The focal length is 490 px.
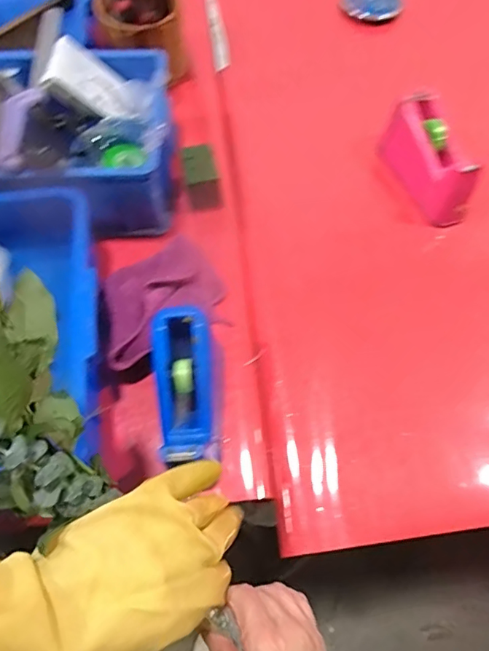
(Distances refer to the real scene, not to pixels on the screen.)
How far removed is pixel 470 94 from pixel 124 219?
0.726 meters

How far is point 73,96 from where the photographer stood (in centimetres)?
69.7

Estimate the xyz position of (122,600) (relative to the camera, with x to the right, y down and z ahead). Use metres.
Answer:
(-0.072, 0.162, 0.286)

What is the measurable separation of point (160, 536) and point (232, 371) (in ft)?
1.189

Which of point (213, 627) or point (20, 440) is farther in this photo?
point (213, 627)

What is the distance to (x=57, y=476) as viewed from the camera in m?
0.313

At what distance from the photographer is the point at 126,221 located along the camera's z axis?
2.398 feet

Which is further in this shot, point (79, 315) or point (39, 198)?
point (39, 198)

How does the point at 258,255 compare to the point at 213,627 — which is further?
the point at 258,255

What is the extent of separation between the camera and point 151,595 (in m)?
0.292

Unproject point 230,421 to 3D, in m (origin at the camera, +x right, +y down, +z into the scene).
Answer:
(-0.018, 0.129, 0.650)

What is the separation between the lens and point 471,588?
4.038 ft

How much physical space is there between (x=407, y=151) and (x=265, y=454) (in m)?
0.513

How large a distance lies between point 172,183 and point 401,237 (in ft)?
1.250

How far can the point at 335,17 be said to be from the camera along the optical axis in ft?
3.312

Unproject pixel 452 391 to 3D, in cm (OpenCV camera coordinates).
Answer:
(27.9, 8.8, 64.8)

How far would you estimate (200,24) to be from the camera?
954 mm

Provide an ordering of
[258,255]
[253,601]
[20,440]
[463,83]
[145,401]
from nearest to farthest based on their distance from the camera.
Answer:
[20,440] < [253,601] < [145,401] < [258,255] < [463,83]

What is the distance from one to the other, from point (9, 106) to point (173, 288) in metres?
0.336

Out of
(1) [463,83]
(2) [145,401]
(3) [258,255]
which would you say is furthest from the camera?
(1) [463,83]

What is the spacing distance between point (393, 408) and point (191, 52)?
746mm

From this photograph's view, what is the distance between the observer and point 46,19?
0.773 m

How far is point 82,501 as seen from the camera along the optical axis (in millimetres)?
323
